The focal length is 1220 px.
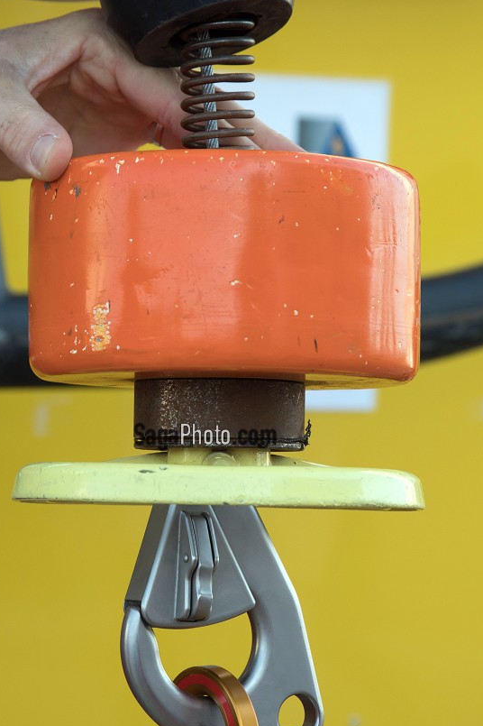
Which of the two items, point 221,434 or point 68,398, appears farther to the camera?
point 68,398

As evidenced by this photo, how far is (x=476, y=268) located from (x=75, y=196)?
595 mm

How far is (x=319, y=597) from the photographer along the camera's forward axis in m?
1.28

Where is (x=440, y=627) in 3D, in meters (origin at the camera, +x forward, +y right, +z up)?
(1.30, 0.21, -0.28)

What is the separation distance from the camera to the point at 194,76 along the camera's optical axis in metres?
0.74

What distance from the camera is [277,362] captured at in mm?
658

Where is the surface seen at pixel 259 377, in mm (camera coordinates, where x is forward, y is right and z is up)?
(716, 11, -9)

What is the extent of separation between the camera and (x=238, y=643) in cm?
125

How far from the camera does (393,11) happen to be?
4.34ft

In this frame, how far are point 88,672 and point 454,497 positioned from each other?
16.9 inches

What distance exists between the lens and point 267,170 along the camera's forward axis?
2.17ft

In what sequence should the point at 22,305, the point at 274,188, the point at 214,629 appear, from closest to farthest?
1. the point at 274,188
2. the point at 22,305
3. the point at 214,629

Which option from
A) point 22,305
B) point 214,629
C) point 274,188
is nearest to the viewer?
point 274,188

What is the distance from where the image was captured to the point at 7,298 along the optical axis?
106 cm

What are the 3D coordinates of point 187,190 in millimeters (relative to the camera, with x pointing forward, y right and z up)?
(660, -29, 92)

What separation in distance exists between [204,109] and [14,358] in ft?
1.23

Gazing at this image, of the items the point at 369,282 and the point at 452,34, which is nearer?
the point at 369,282

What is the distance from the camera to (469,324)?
1.16 meters

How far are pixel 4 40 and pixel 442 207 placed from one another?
24.6 inches

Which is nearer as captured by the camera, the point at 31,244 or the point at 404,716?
the point at 31,244

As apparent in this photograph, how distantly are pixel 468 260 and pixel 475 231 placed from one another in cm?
3

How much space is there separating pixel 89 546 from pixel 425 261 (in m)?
0.46

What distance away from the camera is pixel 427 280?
1.18 meters
